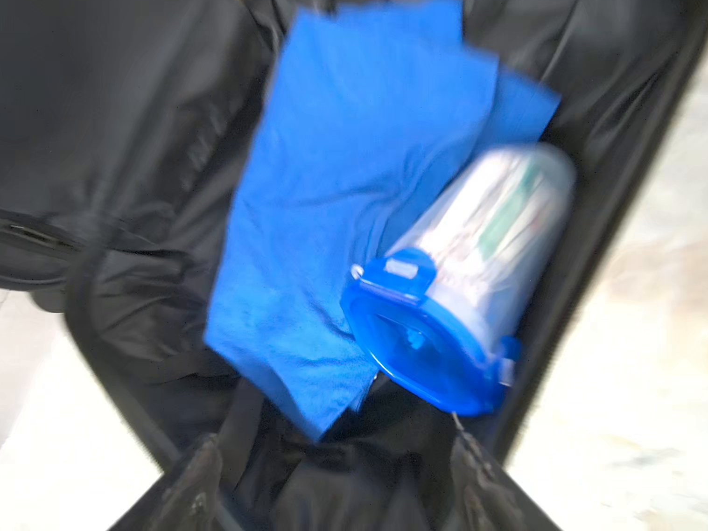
> If I flick the luggage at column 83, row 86 sideways toward whichever left-or-right border of the image is farthest, does it go right or left?
[a] right [b] left
[a]
> If a tool sits on the right side of the luggage in the camera's view and pushes it sideways, will the luggage move away from the gripper?
[a] no [b] yes
[b]
